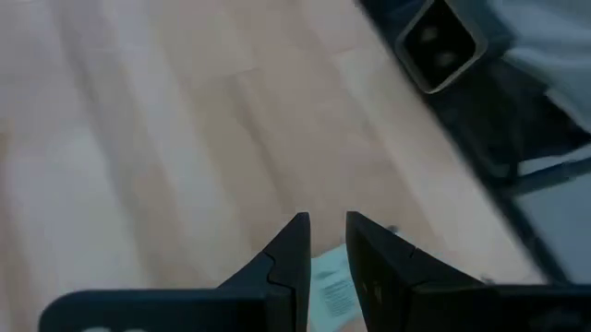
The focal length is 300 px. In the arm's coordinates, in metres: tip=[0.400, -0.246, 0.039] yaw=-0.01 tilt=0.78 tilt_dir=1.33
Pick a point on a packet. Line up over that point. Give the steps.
Packet: pixel (329, 288)
Going straight down, the gripper lands at: (301, 239)
Error right in the picture ≈ 0.012 m
Error up in the picture ≈ -0.022 m
Picture right, in the arm's axes = (cos(yaw), sin(yaw)) = (cos(-0.01), sin(-0.01)) = (1.000, -0.010)
Picture up, in the arm's axes = (-sin(yaw), cos(yaw)) = (0.010, 1.000)
Move = error right × picture right + error up × picture up = 0.012 × (1.000, -0.010) + (-0.022) × (0.010, 1.000) = (0.012, -0.022) m
New position = tip + move = (0.400, -0.246) + (0.012, -0.022) = (0.412, -0.268) m
Distance to move = √(0.012² + (-0.022)²) = 0.025 m
Already lined up (within 0.02 m)? 0.025 ≥ 0.02, so no
